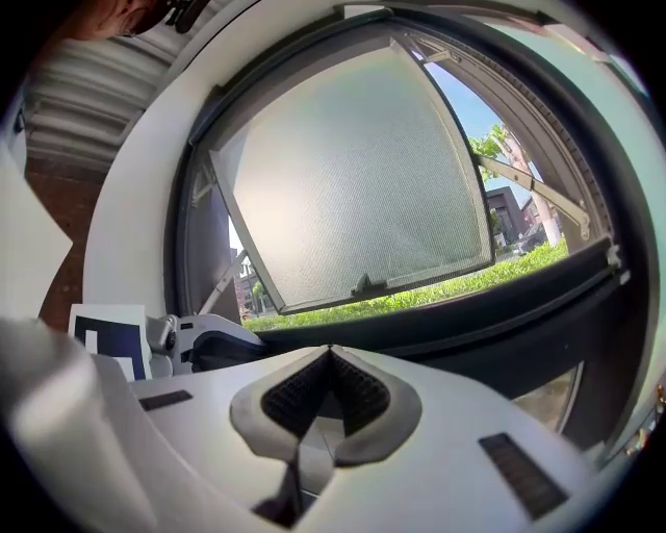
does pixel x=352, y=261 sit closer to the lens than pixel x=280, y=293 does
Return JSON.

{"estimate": true}

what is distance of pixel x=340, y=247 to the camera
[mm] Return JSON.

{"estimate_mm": 507}

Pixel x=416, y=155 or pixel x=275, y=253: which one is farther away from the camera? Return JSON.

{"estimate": "pixel x=275, y=253"}

